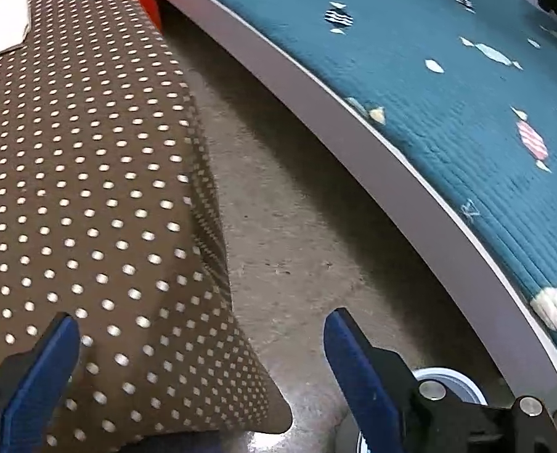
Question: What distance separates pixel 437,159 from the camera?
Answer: Roughly 56.4 centimetres.

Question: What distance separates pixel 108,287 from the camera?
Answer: Roughly 14.1 centimetres.

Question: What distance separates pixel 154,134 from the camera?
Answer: Roughly 18.4 centimetres.

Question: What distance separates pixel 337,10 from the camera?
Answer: Roughly 79.8 centimetres.

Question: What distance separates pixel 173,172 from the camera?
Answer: Roughly 17.2 centimetres.

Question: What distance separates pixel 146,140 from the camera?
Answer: Roughly 18.1 centimetres.

